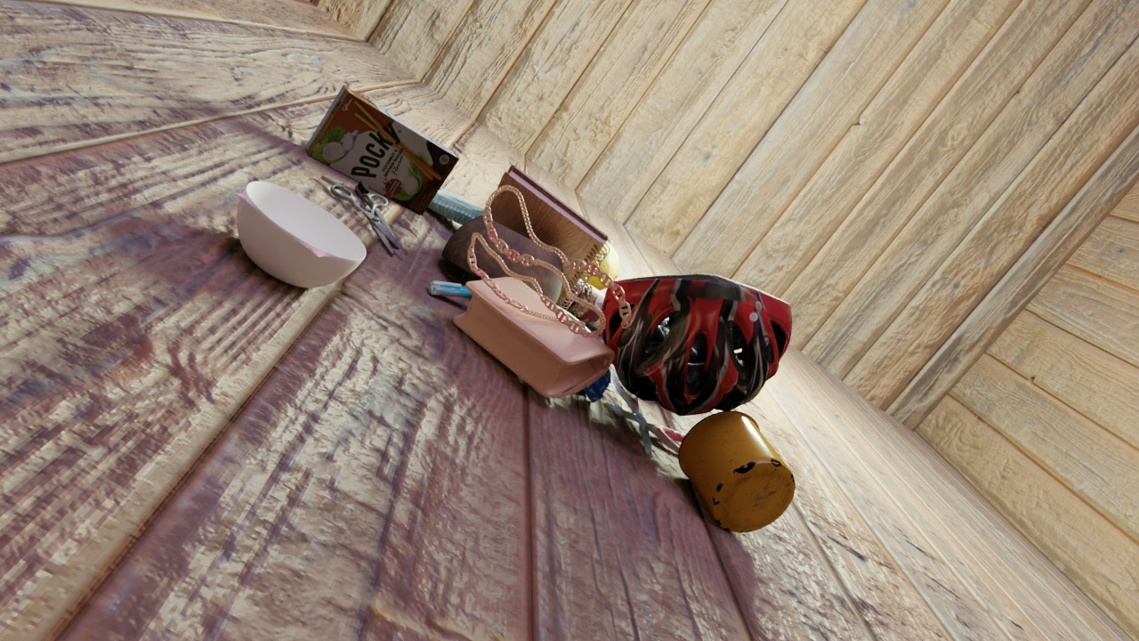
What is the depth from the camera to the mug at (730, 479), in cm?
89.9
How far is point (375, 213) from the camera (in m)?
1.034
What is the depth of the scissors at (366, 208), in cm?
99.3
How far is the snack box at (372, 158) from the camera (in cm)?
115.0
